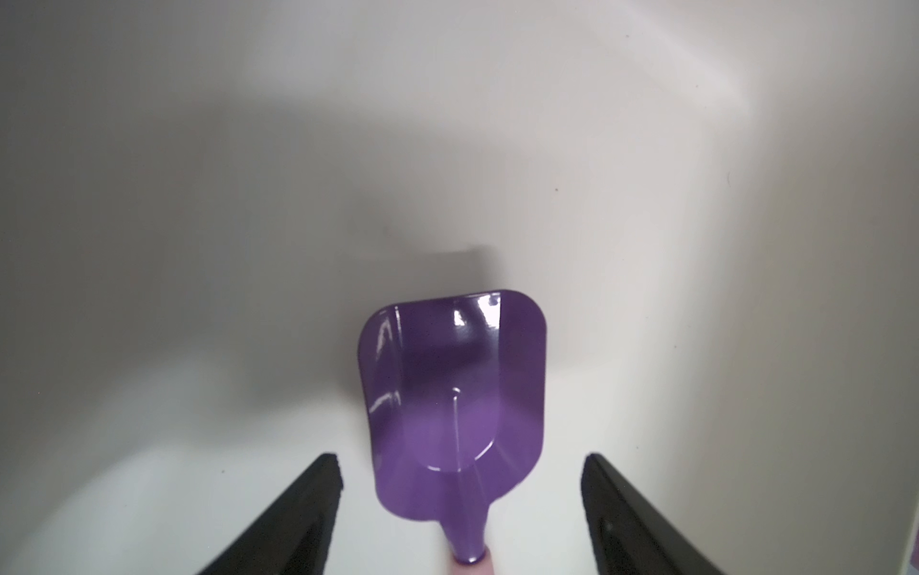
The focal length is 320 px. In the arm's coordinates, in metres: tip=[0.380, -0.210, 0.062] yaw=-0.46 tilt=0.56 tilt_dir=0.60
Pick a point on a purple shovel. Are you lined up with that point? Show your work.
Purple shovel: at (451, 356)
Where the gripper would land: (434, 423)
Error right in the picture ≈ 0.006 m
Error up in the picture ≈ 0.025 m
Picture right, in the arm's axes = (cos(yaw), sin(yaw)) = (cos(-0.46), sin(-0.46)) = (0.896, -0.444)
Picture up, in the arm's axes = (-sin(yaw), cos(yaw)) = (0.444, 0.896)
Move = error right * picture right + error up * picture up = 0.006 * (0.896, -0.444) + 0.025 * (0.444, 0.896) = (0.016, 0.020) m
Goal = tip + move = (0.380, -0.210) + (0.016, 0.020) = (0.396, -0.190) m
Distance to move = sqrt(0.016^2 + 0.020^2) = 0.026 m
Lined up (within 0.02 m)? 0.026 >= 0.02, so no
